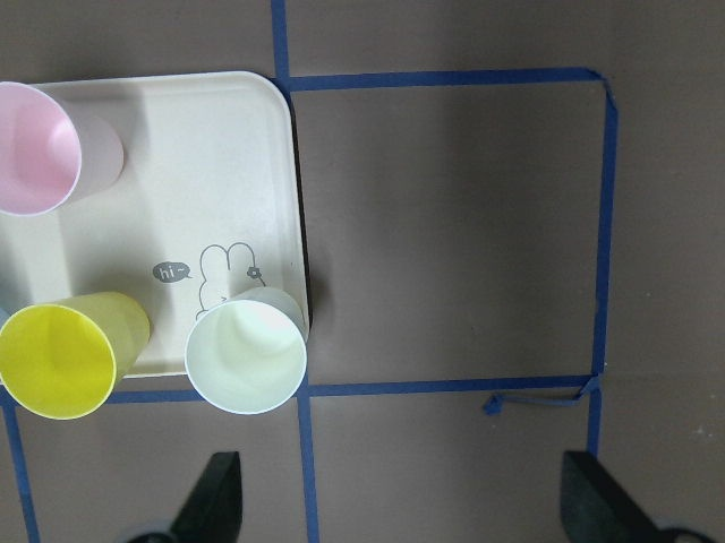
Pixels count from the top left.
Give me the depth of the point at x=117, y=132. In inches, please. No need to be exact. 15 in.
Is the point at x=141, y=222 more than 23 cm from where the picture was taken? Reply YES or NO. YES
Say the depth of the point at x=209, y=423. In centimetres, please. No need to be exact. It's 43 cm away.
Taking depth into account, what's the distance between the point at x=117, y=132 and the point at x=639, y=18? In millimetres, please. I'd say 384 mm.
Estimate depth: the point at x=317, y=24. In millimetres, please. I'd say 370 mm.
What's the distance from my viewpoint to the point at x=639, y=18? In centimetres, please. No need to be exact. 37 cm.
